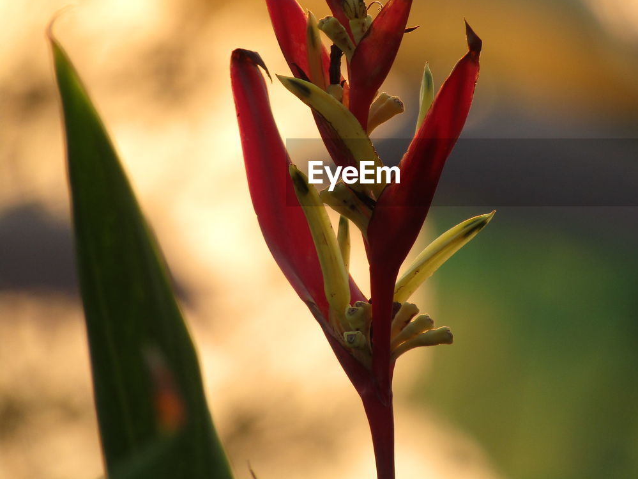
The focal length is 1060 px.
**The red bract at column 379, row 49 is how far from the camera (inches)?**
11.4 inches

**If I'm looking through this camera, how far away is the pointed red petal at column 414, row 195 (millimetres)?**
287 millimetres

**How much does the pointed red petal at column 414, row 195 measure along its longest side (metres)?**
0.098 metres

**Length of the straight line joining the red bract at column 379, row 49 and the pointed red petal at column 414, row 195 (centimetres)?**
4.1 centimetres

